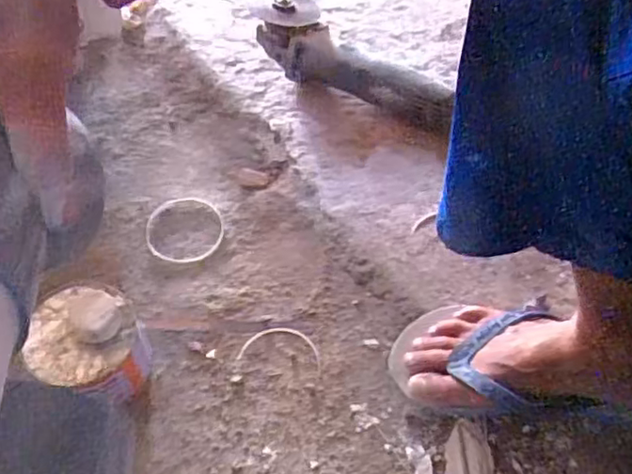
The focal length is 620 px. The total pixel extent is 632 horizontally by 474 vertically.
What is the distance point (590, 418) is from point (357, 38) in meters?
0.594

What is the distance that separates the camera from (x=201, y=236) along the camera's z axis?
73.9cm

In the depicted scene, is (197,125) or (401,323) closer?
(401,323)

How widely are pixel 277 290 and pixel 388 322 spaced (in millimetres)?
129

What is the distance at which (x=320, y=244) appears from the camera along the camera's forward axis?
28.34 inches

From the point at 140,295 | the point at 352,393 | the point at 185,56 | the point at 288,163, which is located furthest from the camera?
the point at 185,56

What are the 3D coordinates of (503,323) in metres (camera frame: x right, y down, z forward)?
(0.175, 0.081, 0.583)

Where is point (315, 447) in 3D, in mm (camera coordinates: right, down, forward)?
(0, 201, 596)

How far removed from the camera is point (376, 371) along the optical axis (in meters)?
0.638

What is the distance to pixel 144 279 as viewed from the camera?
70.5 cm

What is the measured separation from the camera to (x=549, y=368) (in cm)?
53.5

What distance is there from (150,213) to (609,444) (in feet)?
1.814

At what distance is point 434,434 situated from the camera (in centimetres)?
59.6

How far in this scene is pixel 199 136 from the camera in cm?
84.0

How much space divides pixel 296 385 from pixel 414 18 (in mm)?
592

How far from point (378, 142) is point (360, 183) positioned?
0.070 meters

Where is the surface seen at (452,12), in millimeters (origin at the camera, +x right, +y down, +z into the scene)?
(207, -339, 944)

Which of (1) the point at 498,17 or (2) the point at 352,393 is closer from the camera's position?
(1) the point at 498,17

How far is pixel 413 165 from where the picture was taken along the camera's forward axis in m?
0.751

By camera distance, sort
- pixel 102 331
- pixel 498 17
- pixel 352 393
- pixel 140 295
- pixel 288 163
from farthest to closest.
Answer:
pixel 288 163
pixel 140 295
pixel 352 393
pixel 102 331
pixel 498 17

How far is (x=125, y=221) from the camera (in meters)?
0.757

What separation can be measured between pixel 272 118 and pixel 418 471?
0.461m

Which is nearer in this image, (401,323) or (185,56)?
(401,323)
